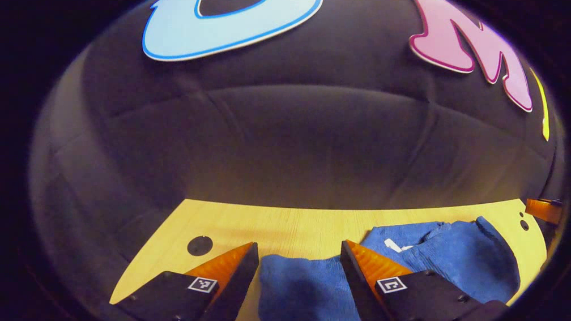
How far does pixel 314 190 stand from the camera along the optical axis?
317 mm

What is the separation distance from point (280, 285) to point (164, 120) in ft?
1.223

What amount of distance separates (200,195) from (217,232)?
13.1 centimetres

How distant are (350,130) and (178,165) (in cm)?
34.3

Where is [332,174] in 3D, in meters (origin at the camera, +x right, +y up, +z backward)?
(0.077, -0.026, -0.290)

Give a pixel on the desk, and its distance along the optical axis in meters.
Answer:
[288, 229], 0.304 meters

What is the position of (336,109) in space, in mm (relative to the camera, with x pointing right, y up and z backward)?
(68, 81, -232)

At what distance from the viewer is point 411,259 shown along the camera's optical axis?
192mm

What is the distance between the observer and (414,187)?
264mm

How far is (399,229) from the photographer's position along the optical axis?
0.837 ft

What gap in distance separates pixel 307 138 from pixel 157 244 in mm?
367

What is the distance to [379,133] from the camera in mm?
233

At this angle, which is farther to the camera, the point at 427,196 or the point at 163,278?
the point at 427,196

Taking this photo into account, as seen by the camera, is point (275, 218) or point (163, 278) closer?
point (163, 278)

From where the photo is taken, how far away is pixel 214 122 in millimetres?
277

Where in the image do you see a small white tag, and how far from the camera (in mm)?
(393,245), 228 mm

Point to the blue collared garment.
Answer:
(305,308)

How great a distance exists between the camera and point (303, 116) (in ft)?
0.815

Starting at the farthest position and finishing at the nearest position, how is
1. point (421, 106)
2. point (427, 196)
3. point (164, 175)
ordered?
point (164, 175) > point (427, 196) > point (421, 106)

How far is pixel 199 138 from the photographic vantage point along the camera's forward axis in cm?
29.9
